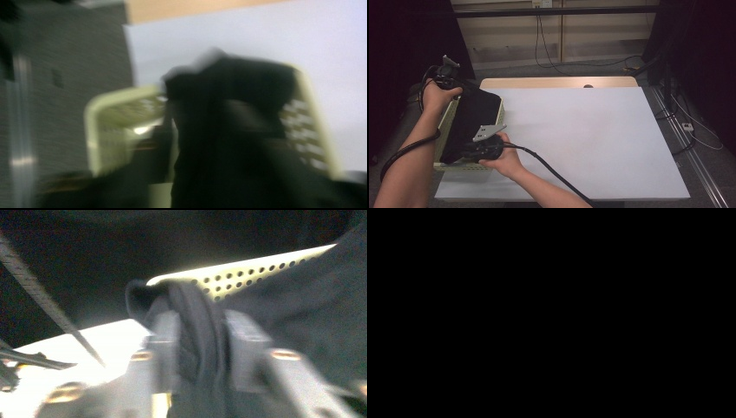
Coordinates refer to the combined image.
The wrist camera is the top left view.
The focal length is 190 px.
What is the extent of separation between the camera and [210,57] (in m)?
0.275

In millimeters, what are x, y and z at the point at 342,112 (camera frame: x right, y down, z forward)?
(221, 11, 260)

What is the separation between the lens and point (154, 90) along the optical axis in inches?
7.00

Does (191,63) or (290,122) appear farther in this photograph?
(191,63)

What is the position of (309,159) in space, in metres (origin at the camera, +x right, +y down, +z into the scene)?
(0.130, 0.057, 0.192)

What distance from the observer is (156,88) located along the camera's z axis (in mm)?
178

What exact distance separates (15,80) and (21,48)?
19.0 centimetres

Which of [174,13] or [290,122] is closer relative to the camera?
[290,122]

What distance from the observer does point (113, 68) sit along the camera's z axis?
103.1 centimetres

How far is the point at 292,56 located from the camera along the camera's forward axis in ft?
0.907

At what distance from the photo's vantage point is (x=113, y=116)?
20.0 centimetres

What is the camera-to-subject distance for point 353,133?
254 millimetres

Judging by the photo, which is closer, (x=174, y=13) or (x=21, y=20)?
(x=174, y=13)

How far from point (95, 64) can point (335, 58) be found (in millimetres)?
1053

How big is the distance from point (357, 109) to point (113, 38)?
1.101 metres

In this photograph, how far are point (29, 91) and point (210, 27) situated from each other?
1136 mm

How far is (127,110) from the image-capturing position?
0.654ft
